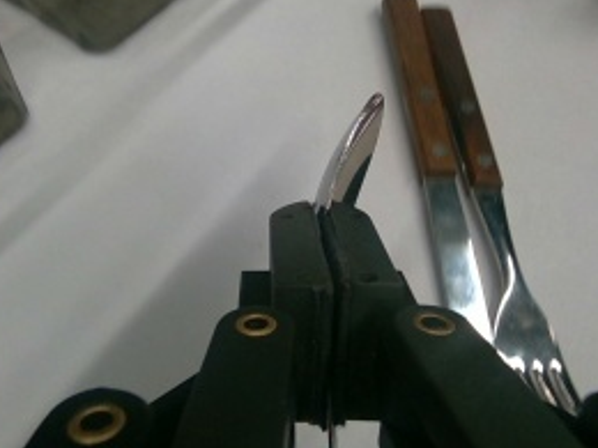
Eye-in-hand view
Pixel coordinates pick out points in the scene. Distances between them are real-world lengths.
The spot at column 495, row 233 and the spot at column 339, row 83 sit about 9 cm from each other.
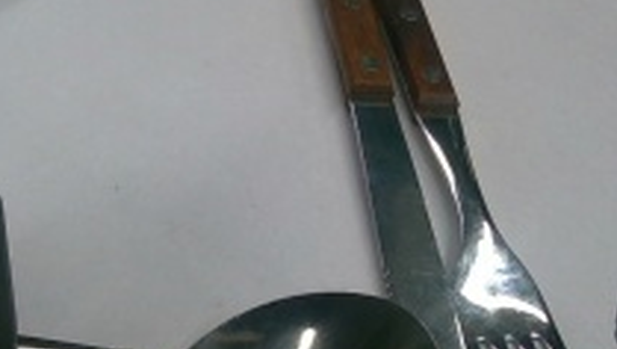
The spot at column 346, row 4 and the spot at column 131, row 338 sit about 12 cm from each other.
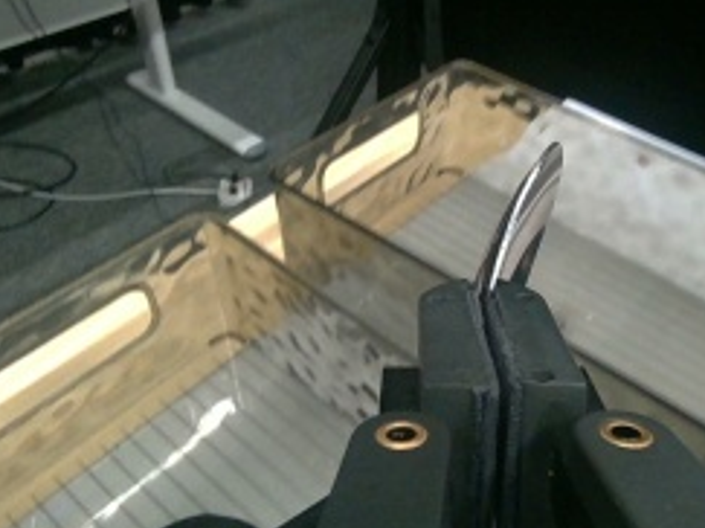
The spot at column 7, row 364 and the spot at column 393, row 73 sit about 111 cm from each other.
